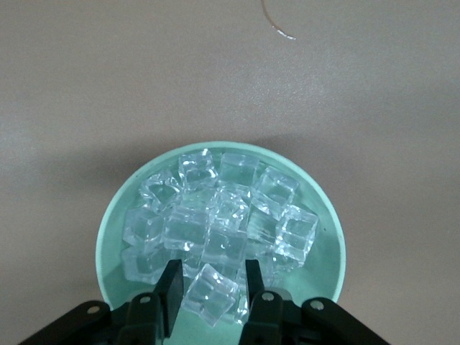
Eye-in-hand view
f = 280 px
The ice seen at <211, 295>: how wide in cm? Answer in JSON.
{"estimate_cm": 2.7}
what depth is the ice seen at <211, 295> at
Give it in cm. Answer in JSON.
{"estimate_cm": 16.6}
